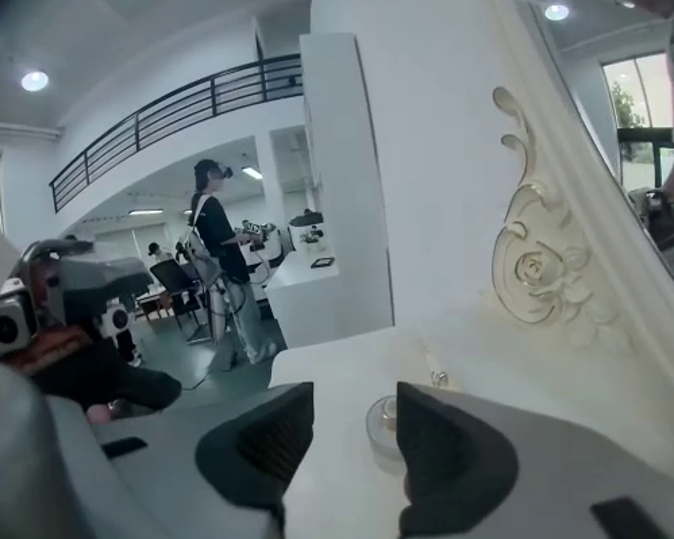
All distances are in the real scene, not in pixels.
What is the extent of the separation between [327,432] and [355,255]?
2.431 feet

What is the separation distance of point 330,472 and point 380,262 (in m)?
0.825

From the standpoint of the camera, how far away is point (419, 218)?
1.805ft

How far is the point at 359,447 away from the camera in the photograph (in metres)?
0.204

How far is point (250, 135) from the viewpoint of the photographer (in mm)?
2509

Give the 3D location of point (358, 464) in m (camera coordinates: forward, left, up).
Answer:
(0.184, -0.022, -0.235)

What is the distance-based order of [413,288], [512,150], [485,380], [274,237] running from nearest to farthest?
[485,380] < [512,150] < [413,288] < [274,237]

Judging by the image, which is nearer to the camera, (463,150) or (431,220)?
(463,150)

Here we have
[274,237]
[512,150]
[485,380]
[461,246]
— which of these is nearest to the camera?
[485,380]

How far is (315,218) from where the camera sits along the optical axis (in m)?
2.156

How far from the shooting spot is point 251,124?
2460mm

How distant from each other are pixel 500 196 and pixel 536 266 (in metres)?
0.125

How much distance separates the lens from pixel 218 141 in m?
2.473

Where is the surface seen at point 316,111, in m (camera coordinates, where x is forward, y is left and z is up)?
(0.740, 0.093, 0.653)

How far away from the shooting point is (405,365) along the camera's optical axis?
32.1 centimetres

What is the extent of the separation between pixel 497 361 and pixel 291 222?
7.388ft

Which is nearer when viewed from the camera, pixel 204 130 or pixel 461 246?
pixel 461 246

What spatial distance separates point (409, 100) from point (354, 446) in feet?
2.381

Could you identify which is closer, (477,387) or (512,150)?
(477,387)

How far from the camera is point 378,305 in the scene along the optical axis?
988 mm

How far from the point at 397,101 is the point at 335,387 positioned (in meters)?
0.742

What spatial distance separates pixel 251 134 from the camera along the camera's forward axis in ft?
8.175

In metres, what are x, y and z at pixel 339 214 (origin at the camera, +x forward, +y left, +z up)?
(0.857, -0.010, 0.236)
